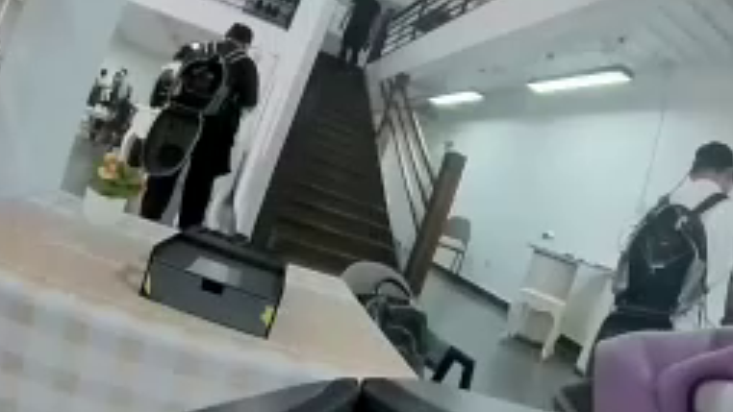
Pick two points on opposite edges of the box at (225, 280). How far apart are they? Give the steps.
Real span ≈ 20.2 cm
Opposite edges: (151, 254), (282, 301)
Span in pixels = √((282 - 151)² + (301 - 254)²) = 139 px
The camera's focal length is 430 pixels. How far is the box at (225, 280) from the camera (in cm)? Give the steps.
Depth = focal length × real span / span in pixels = 430 × 20.2 / 139 = 62.5 cm
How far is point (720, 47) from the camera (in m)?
2.630
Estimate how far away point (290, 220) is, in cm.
361.5
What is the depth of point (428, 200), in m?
3.668
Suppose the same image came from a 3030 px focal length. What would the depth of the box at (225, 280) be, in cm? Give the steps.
Depth = focal length × real span / span in pixels = 3030 × 20.2 / 139 = 440.3 cm
